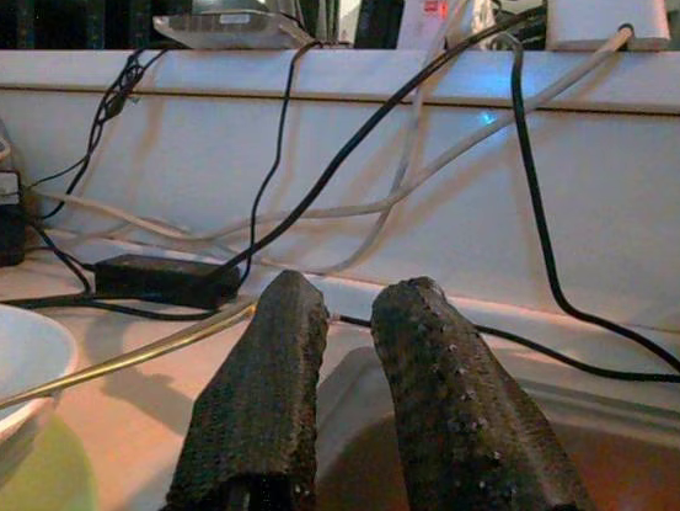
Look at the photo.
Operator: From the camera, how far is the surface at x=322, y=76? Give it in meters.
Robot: Around 0.423 meters.
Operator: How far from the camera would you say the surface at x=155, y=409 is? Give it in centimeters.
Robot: 27.7 centimeters from the camera.
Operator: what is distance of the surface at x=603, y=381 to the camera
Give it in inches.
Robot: That's 14.6 inches.
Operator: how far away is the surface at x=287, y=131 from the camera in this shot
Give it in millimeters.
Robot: It's about 458 millimeters away.
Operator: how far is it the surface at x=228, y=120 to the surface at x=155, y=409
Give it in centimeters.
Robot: Best guess: 29.8 centimeters.
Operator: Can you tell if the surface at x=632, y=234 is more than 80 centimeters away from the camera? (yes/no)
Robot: no
